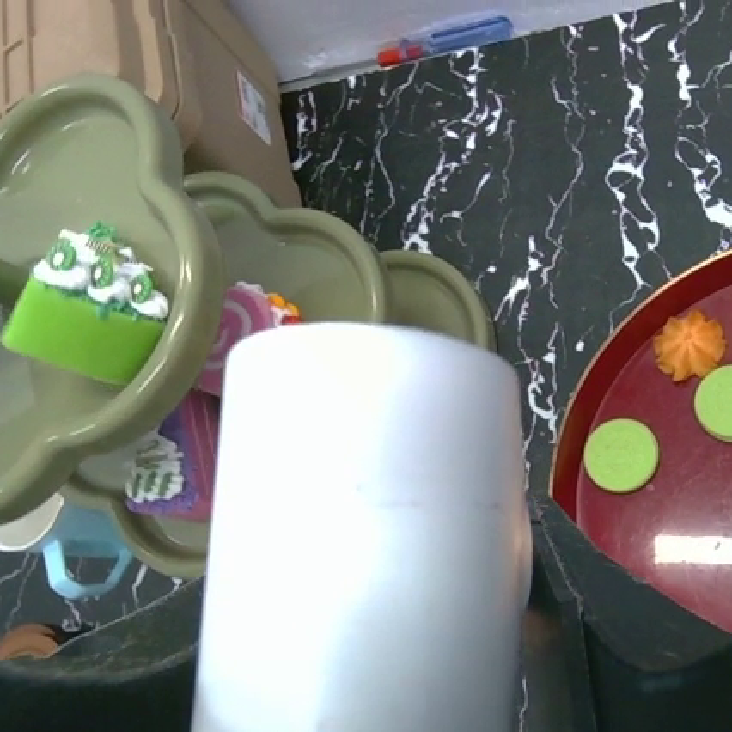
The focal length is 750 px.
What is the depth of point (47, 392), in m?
0.308
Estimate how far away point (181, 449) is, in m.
0.384
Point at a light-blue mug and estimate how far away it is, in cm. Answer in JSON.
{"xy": [64, 531], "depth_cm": 48.7}
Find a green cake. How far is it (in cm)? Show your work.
Pixel: (85, 325)
Endpoints: (64, 368), (123, 246)
Span in pixels = √((123 − 64)² + (368 − 246)²) = 136 px
Actual span ≈ 5.0 cm
Distance = focal length × actual span / span in pixels = 750 × 5.0 / 136 = 27.6 cm
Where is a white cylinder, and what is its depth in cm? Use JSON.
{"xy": [368, 523], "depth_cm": 8.1}
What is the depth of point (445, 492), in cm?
8.5
